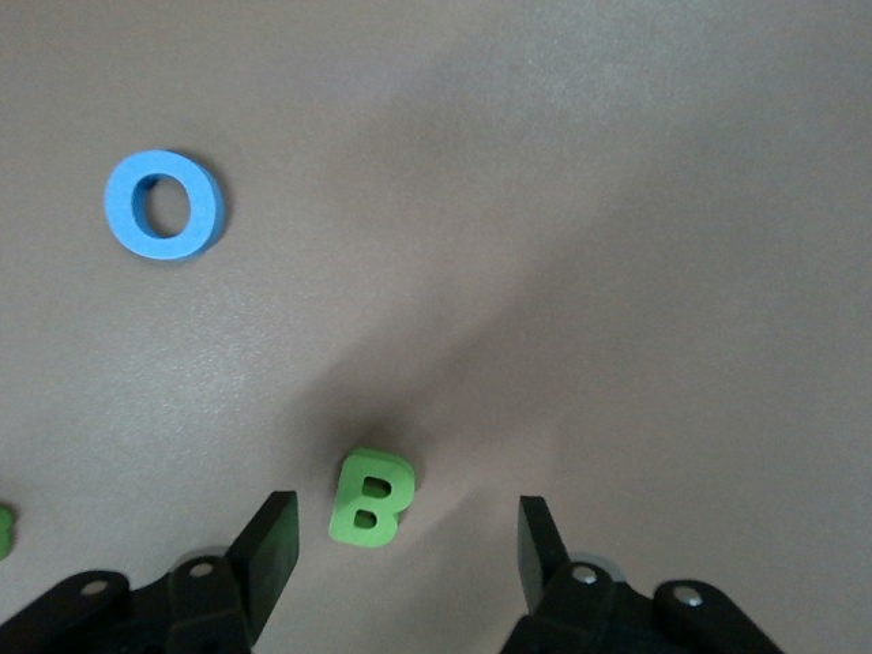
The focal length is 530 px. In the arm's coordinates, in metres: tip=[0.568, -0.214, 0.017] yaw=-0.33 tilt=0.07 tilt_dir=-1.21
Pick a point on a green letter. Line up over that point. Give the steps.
Green letter: at (376, 480)
Spot straight below the gripper: (407, 514)
Offset right in the picture ≈ -0.011 m
Offset up in the picture ≈ 0.011 m
Picture right, in the arm's axes = (cos(yaw), sin(yaw)) = (cos(-0.33), sin(-0.33)) = (0.946, -0.324)
Picture up, in the arm's axes = (-sin(yaw), cos(yaw)) = (0.324, 0.946)
Move = offset right × picture right + offset up × picture up = -0.011 × (0.946, -0.324) + 0.011 × (0.324, 0.946) = (-0.007, 0.014) m
Target = tip + move = (0.568, -0.214) + (-0.007, 0.014) = (0.561, -0.200) m
Distance to move = √((-0.007)² + 0.014²) = 0.016 m
Lined up already (within 0.02 m)? 0.016 < 0.02, so yes
